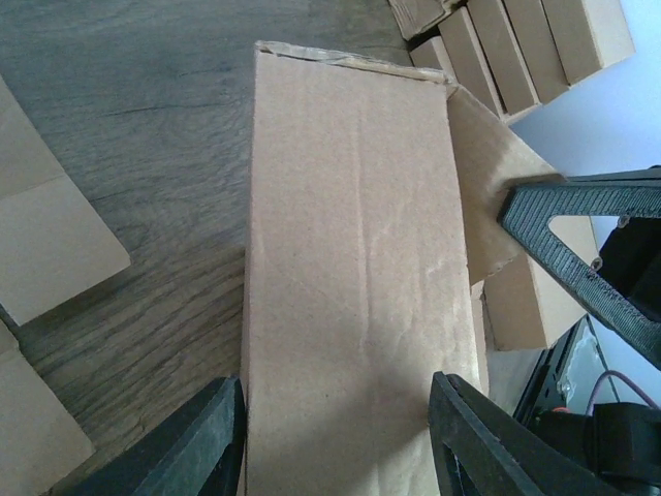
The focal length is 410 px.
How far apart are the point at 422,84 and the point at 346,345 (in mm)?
80

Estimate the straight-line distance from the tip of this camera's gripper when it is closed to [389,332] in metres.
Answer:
0.020

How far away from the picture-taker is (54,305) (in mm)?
186

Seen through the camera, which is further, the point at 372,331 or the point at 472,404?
the point at 372,331

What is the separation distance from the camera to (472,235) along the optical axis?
145mm

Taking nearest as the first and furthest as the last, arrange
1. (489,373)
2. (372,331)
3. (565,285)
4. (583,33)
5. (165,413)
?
(372,331) < (565,285) < (165,413) < (583,33) < (489,373)

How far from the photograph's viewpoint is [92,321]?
0.691 feet

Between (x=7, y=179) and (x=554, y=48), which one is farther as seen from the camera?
(x=554, y=48)

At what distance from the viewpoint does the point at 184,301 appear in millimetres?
245

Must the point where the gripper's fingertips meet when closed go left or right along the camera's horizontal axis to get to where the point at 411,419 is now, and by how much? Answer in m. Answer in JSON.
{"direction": "right", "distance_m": 0.018}

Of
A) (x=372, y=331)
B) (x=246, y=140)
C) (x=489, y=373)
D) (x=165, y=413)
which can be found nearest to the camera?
(x=372, y=331)

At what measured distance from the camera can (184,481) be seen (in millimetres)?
61

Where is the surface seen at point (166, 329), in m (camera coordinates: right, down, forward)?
(-0.098, 0.045, 0.235)

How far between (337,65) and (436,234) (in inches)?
2.19

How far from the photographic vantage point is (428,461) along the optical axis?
3.76 inches

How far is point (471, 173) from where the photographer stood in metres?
0.137

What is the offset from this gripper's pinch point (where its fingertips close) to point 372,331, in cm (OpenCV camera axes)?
(0.9, -1.5, 0.4)

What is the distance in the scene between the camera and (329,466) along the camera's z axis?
0.090m

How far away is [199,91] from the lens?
27.6 cm

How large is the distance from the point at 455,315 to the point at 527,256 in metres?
0.379

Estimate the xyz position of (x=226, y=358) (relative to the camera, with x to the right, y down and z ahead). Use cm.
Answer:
(-6.9, 6.8, 25.7)

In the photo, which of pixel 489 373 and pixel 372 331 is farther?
pixel 489 373

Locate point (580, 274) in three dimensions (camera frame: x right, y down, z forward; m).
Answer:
(0.084, 0.008, 0.137)

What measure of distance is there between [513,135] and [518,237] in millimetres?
34

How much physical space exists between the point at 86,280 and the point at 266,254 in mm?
147

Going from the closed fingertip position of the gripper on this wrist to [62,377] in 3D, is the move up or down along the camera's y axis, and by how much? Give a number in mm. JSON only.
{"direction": "down", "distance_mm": 28}

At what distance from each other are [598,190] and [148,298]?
8.77 inches
